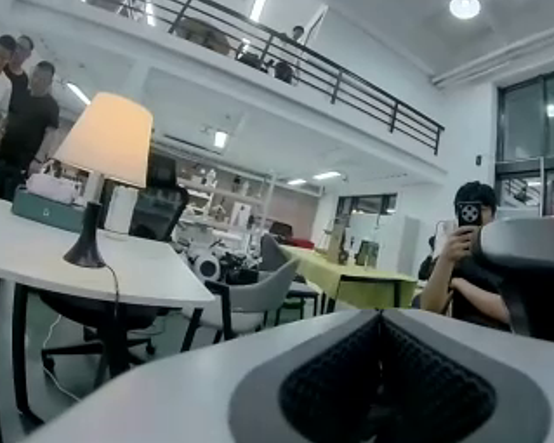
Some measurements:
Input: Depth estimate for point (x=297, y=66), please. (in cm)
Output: 359.9 cm
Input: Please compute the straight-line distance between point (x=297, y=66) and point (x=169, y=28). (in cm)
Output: 191.4 cm
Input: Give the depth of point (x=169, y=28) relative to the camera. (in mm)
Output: 3212 mm
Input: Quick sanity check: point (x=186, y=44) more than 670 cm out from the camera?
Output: No
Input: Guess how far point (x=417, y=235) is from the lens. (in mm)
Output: 4685 mm
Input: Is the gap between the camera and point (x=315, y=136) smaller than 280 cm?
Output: No
